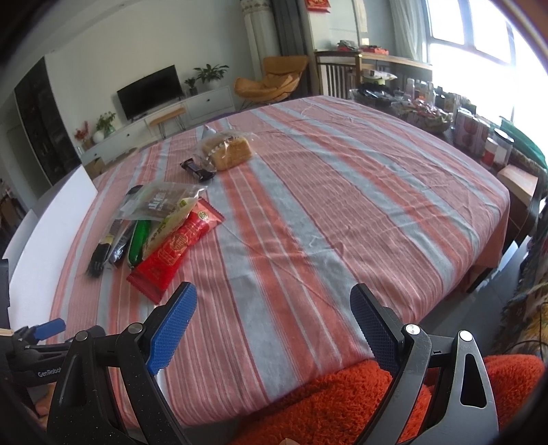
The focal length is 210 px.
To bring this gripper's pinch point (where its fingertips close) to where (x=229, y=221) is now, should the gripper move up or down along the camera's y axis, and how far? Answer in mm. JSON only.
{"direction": "up", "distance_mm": 43}

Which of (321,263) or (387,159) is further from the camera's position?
(387,159)

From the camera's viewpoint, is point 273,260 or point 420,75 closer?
point 273,260

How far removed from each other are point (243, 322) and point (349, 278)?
0.105 m

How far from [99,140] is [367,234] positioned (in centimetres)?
335.7

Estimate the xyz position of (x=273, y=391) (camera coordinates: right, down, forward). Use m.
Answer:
(0.001, 0.127, 0.127)

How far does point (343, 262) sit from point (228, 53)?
3.183 m

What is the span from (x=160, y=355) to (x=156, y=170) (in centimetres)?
48.4

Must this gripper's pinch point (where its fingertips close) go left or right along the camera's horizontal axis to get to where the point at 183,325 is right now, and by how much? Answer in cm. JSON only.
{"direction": "left", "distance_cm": 4.5}

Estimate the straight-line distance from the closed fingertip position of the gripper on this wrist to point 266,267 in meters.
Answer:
0.082

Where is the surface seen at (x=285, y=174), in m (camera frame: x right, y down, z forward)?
(0.022, -0.082, 0.326)

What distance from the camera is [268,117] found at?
0.567 metres

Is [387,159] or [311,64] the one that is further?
[311,64]

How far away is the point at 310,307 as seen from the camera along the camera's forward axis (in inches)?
6.81

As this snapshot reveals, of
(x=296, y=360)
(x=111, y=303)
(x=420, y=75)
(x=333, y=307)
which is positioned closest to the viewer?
(x=296, y=360)

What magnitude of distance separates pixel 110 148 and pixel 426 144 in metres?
3.286

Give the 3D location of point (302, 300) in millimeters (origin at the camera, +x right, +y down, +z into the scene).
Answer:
(28, 66, 179)

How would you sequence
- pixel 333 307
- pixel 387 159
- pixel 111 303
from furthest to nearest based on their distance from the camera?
pixel 387 159
pixel 111 303
pixel 333 307

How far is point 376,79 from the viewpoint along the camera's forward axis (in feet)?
4.683

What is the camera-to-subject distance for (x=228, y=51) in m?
2.131

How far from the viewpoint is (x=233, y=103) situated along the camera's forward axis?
254.9 centimetres

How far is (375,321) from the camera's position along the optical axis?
7.8 centimetres

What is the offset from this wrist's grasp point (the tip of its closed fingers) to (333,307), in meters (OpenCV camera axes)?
(0.053, 0.034, 0.040)

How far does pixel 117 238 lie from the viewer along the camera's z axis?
287mm

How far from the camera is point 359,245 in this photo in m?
0.210

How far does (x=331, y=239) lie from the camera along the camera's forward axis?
222 millimetres

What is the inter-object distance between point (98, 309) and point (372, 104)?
1.046 meters
